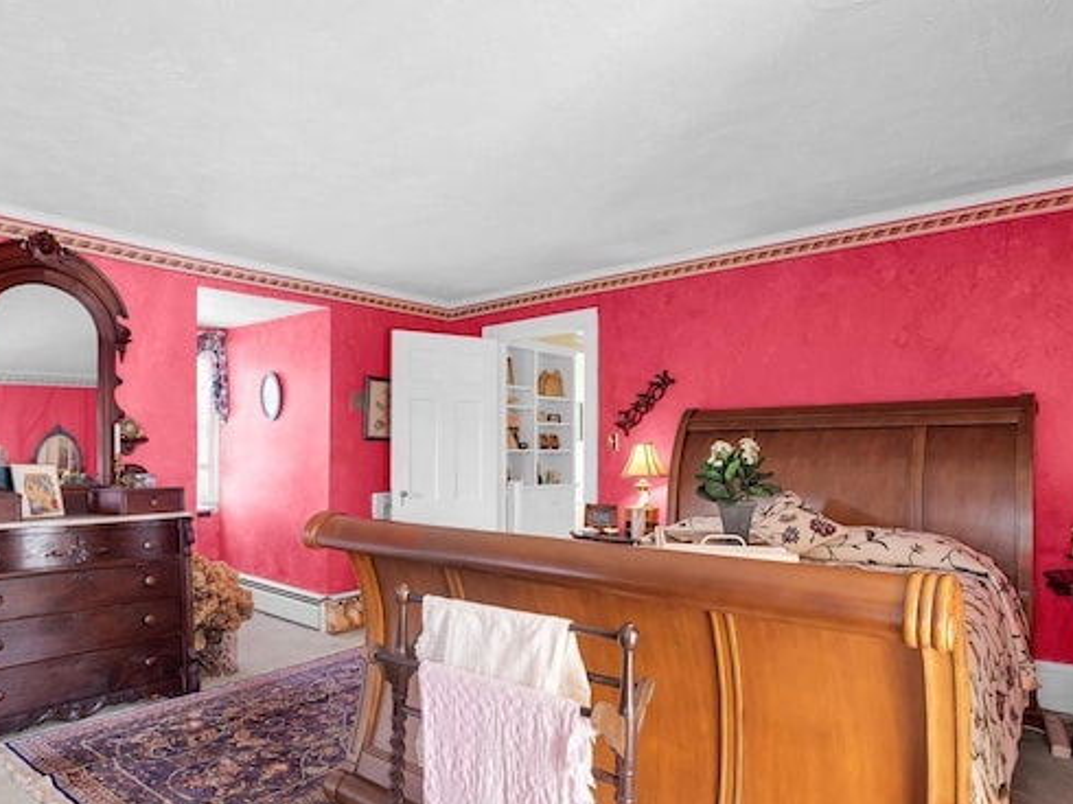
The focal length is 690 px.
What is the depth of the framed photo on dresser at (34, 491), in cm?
351.0
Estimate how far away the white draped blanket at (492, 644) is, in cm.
146.4
